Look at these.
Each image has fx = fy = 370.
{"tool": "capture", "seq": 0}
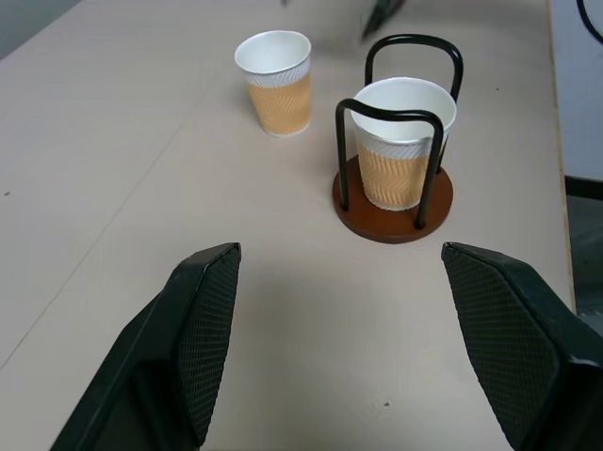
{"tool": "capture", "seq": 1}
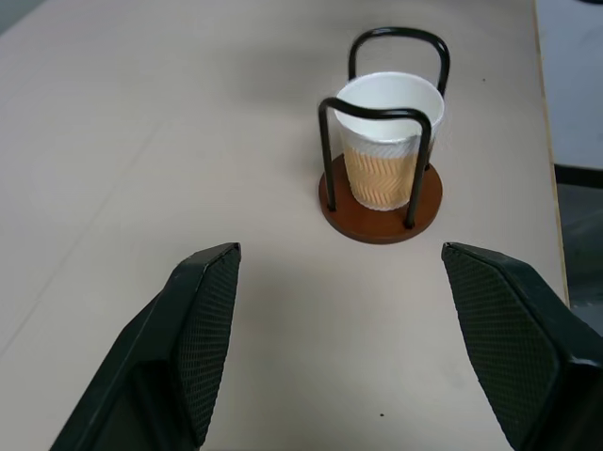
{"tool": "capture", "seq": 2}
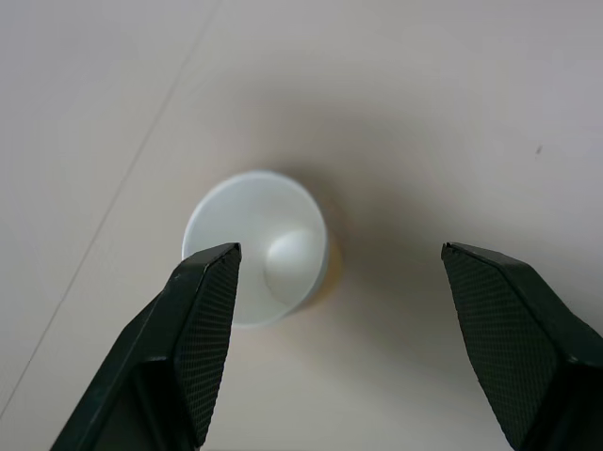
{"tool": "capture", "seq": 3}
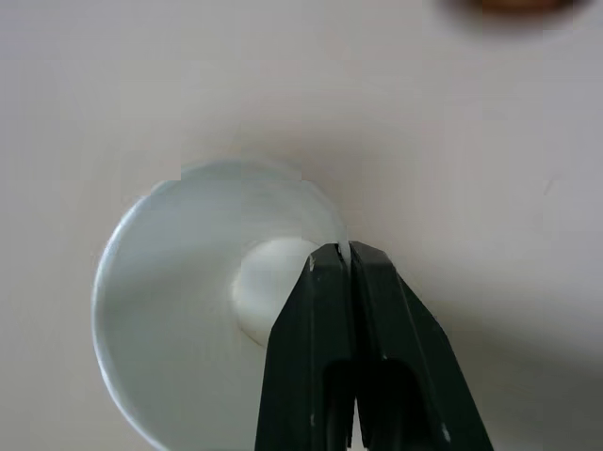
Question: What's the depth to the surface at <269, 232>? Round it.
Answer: About 14 cm.

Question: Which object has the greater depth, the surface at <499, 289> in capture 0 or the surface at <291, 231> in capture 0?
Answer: The surface at <291, 231> in capture 0.

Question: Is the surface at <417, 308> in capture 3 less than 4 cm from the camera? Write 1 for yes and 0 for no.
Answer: 0

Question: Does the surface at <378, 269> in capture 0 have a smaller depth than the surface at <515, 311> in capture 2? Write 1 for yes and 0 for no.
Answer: 0

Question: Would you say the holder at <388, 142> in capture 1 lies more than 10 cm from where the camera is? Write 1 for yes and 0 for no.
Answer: 1

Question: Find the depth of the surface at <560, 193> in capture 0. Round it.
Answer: About 32 cm.

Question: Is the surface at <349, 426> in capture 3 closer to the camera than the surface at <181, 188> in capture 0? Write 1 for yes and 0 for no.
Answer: 1

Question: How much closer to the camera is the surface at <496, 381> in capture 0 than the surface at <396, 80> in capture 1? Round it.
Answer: 19 cm.

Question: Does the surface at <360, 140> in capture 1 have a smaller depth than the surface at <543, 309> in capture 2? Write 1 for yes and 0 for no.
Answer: 0

